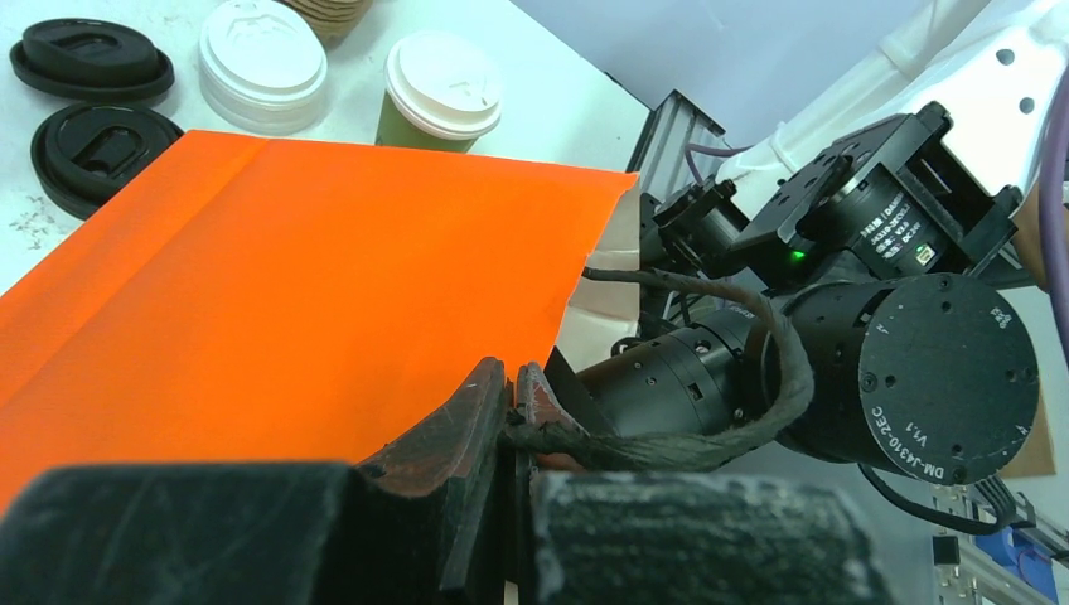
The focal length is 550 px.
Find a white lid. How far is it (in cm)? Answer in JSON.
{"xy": [443, 78], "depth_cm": 38.4}
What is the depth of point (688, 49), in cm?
68.8
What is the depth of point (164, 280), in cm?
21.5
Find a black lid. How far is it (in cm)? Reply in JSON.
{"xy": [98, 141], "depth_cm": 34.8}
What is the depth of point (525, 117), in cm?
58.5
